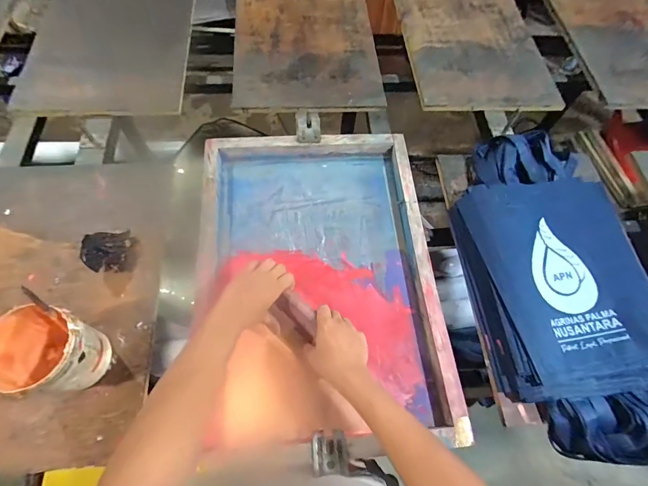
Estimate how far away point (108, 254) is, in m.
0.621
